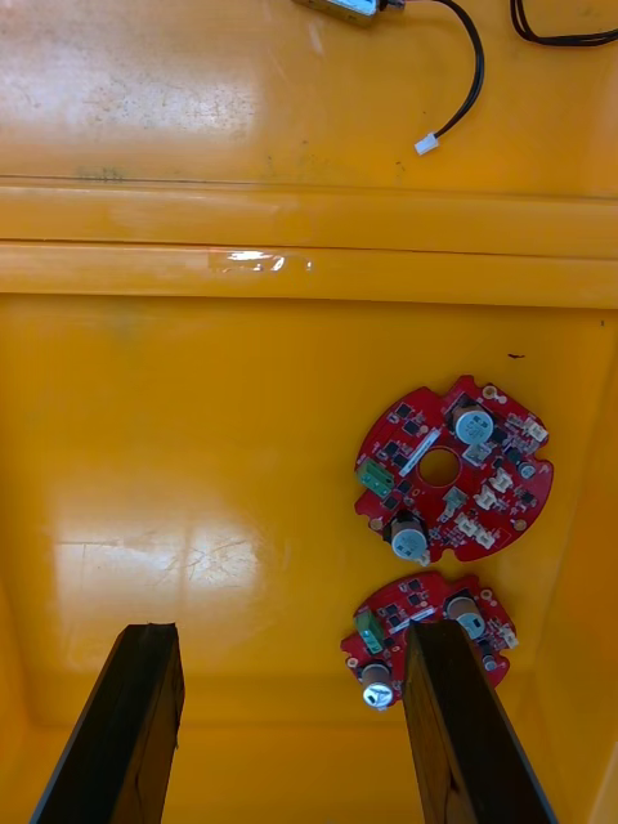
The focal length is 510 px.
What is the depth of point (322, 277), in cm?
15.4
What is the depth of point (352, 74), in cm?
19.1
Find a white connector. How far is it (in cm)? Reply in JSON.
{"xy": [428, 144], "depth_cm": 19.5}
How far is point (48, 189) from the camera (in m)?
0.143
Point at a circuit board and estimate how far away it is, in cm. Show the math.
Position in the image: (498, 484)
Edges: (388, 541), (519, 404)
Span in pixels = sqrt((519 - 388)^2 + (541 - 404)^2) = 190 px
Actual span ≈ 8.8 cm
Distance = focal length * actual span / span in pixels = 510 * 8.8 / 190 = 23.6 cm
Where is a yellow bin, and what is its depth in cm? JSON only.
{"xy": [206, 276], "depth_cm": 15.3}
